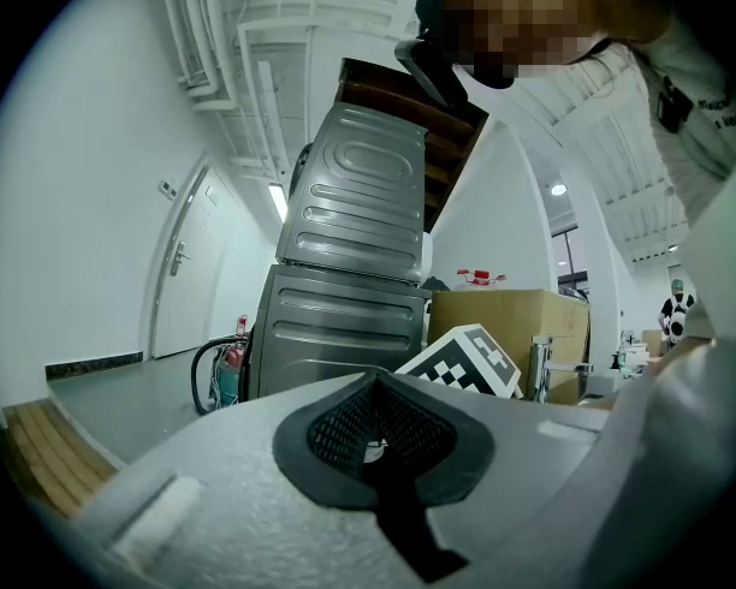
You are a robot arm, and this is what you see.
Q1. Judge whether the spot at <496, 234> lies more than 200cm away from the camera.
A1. no

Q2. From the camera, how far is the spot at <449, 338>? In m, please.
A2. Estimated at 0.130m.

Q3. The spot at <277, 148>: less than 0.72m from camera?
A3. no

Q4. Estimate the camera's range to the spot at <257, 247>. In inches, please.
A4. About 121.4in from the camera.

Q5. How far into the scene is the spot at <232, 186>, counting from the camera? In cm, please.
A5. Approximately 183.0cm.

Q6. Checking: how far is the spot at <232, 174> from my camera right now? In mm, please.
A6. About 1737mm from the camera.

